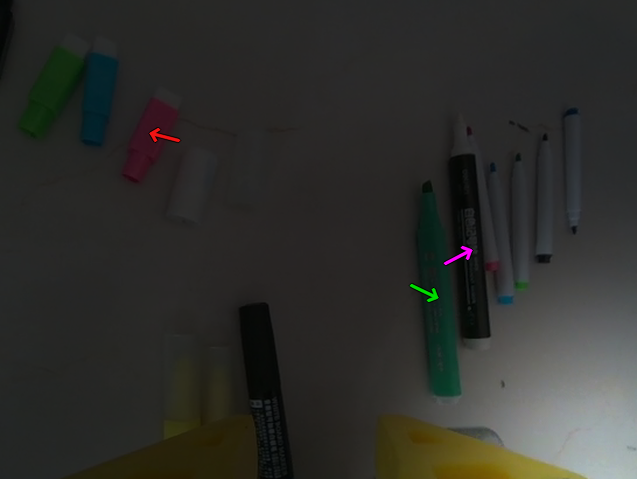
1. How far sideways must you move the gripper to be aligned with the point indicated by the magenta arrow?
Right 90 mm.
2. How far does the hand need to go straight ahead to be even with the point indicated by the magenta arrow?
172 mm.
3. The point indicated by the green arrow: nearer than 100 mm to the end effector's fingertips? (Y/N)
N.
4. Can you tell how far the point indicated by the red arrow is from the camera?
189 mm.
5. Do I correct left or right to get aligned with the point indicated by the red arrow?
Left.
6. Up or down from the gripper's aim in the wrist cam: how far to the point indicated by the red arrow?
Up 40 mm.
